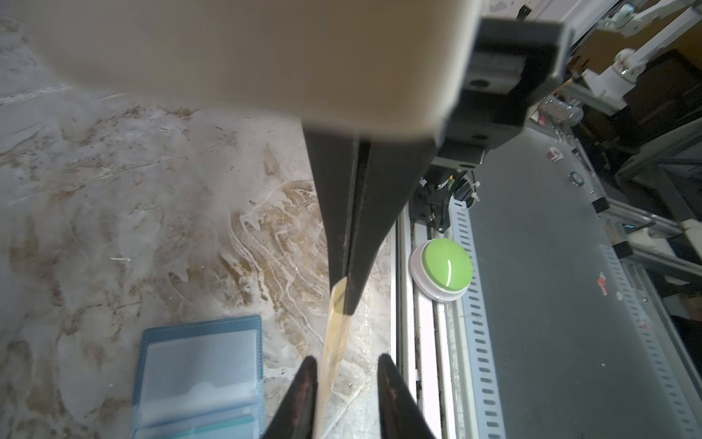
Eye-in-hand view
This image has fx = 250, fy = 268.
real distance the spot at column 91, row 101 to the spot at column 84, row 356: 299 mm
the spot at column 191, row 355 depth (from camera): 232 mm
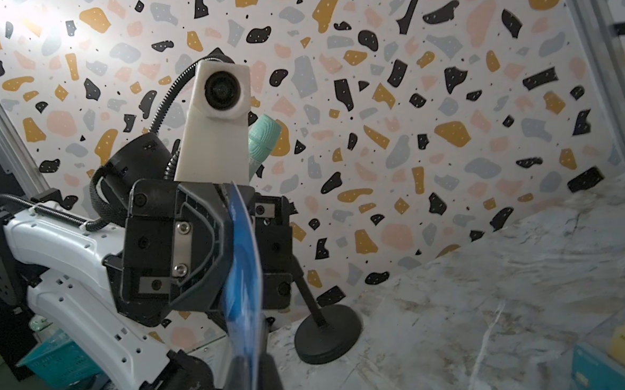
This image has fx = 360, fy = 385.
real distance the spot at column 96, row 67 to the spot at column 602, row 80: 899 mm
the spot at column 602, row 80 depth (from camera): 668 mm
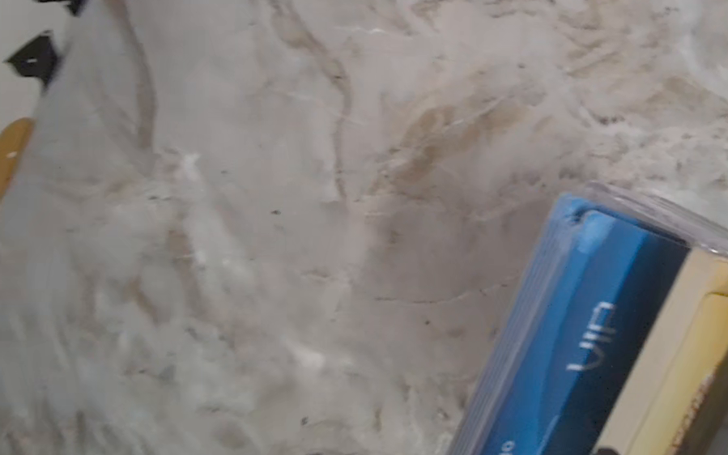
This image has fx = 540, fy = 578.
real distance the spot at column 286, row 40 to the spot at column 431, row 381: 151 mm
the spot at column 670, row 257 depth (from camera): 142 mm
